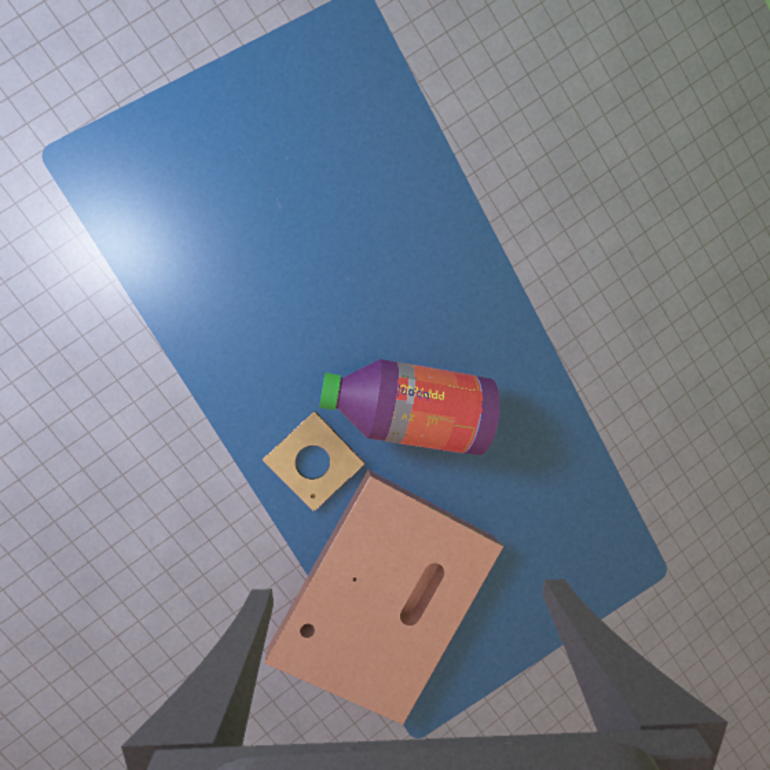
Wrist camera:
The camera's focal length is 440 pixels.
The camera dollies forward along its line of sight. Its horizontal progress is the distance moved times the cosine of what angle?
~82°

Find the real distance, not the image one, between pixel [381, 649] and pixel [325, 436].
~20.0 centimetres

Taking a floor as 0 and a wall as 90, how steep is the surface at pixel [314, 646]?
~0°

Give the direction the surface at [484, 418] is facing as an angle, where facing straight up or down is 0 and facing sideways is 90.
~2°

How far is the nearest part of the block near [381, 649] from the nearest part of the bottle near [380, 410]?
~3.6 centimetres

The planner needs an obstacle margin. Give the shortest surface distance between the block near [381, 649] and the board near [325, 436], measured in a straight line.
~0.8 centimetres

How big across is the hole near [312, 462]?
~3.2 centimetres

